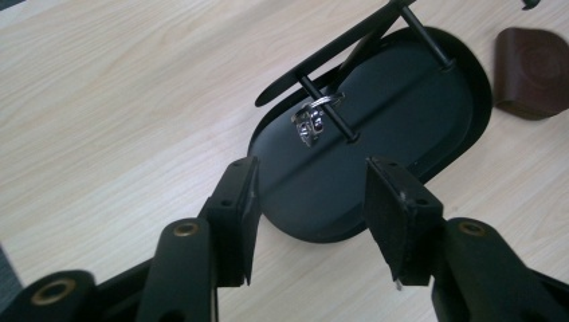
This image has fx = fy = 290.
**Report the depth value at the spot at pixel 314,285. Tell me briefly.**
Depth: 299 millimeters.

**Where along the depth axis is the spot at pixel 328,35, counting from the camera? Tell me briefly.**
343 millimeters, roughly.

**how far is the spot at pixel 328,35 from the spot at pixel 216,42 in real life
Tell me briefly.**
About 130 millimeters.

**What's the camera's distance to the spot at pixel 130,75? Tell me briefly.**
The depth is 313 millimeters.

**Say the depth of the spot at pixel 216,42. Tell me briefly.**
About 328 millimeters.

